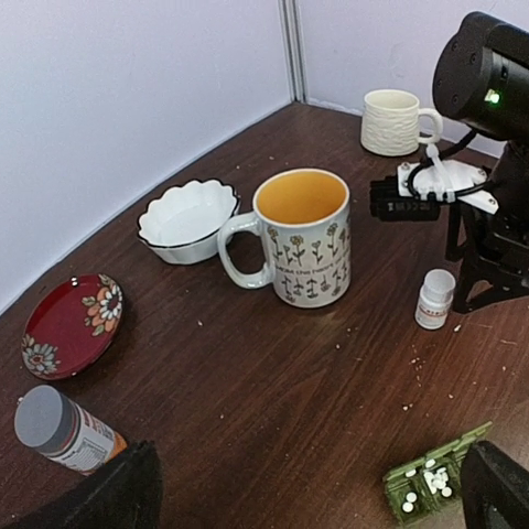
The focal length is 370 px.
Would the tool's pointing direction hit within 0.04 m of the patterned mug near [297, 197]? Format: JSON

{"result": true}

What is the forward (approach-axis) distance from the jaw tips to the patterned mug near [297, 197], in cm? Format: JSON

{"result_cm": 30.5}

